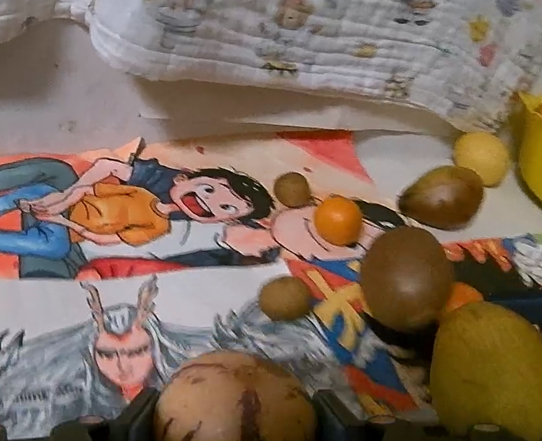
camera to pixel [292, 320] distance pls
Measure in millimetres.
Estimated at 258 millimetres.
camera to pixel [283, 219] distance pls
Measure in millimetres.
Estimated at 352 millimetres.
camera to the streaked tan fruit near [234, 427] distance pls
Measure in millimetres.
Estimated at 117 millimetres.
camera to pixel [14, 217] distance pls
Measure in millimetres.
Estimated at 285 millimetres.
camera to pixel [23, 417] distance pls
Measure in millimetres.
Estimated at 171 millimetres.
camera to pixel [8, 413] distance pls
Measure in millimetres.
Estimated at 170 millimetres.
